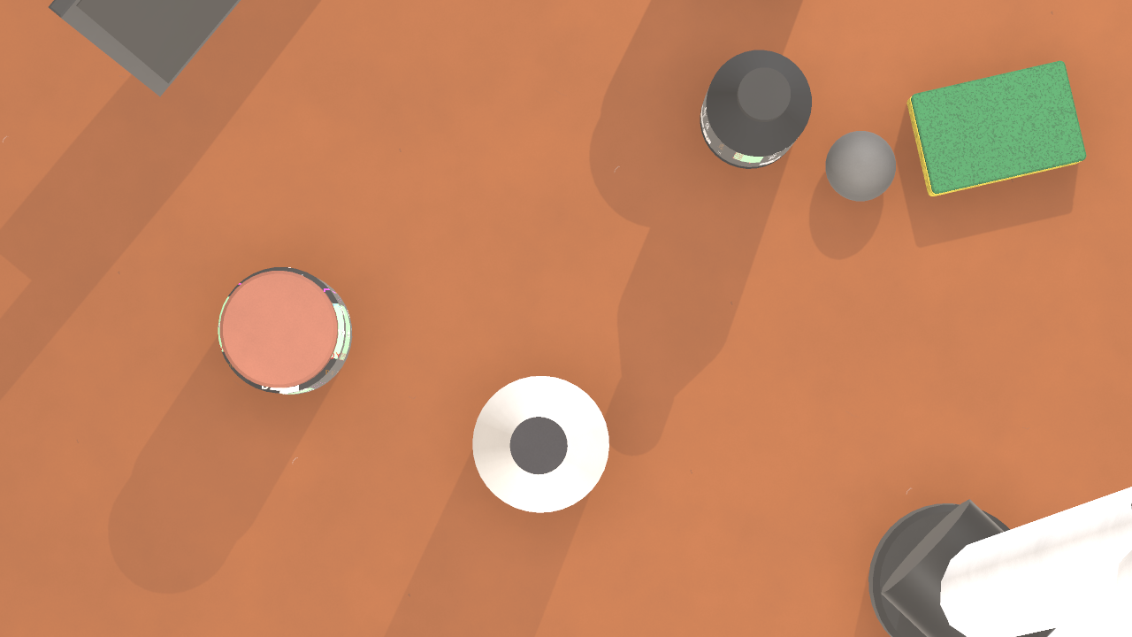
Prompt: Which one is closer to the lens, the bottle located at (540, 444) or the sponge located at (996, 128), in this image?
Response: the bottle

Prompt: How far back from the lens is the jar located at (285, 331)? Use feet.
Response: 6.1 feet

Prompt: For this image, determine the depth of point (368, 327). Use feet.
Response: 6.4 feet

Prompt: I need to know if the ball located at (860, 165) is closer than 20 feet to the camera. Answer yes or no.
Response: yes

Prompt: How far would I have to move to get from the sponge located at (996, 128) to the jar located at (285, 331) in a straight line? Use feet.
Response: 1.5 feet

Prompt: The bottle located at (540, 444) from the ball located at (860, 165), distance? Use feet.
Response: 1.2 feet

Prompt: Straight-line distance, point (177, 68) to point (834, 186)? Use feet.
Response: 1.3 feet

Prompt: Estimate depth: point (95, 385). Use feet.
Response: 6.4 feet

